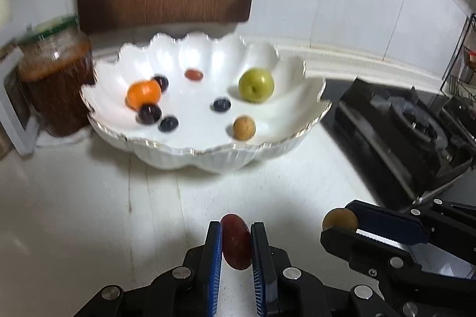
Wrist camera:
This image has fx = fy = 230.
Using the green fruit at 256,85 as the baseline, is the dark red oval fruit at 235,232 farther from the camera or closer to it?
=> closer
With the gripper fingers opening to 0.031 m, is the green fruit at 256,85 narrow enough to fit between them? Return a boolean.
=> false
Where is the green fruit at 256,85 vertically in the frame compared to the dark red oval fruit at 235,232, up or down?
=> up
Is the dark red oval fruit at 235,232 supposed to come closer to the camera or go farther from the camera to get to the white scalloped plate at 201,141?
=> farther
Should the green fruit at 256,85 go down or up in the frame in order to reach the white scalloped plate at 201,141?
=> down
